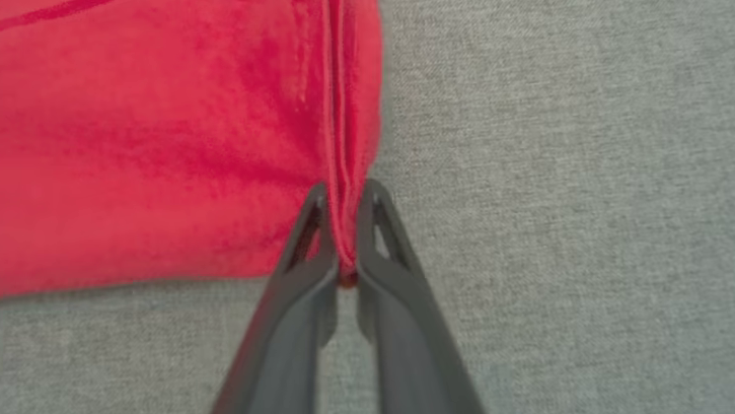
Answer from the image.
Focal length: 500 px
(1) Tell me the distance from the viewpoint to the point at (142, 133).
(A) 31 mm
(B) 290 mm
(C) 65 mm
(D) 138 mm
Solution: (D)
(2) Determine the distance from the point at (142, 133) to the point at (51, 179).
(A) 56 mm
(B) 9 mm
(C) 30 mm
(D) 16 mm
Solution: (C)
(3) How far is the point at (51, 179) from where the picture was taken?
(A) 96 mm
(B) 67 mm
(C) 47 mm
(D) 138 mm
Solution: (D)
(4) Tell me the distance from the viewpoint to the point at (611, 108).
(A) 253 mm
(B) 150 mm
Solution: (B)
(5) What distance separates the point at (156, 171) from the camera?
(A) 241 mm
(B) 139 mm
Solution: (B)
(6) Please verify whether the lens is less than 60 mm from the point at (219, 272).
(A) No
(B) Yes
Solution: (A)
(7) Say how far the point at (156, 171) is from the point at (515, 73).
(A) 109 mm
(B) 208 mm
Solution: (A)
